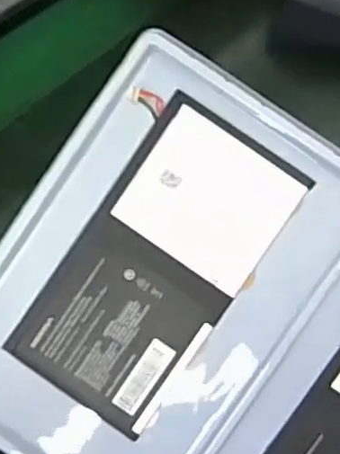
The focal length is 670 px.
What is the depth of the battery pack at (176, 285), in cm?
37.2
